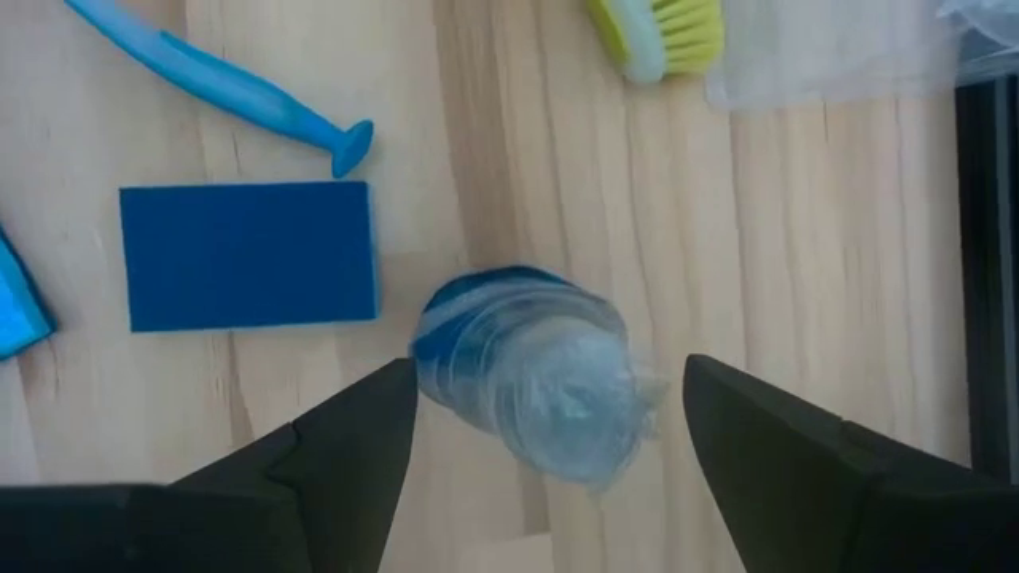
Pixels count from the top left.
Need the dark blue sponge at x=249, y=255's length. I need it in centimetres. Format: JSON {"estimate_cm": 10}
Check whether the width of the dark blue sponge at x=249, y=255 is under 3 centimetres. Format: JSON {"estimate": false}
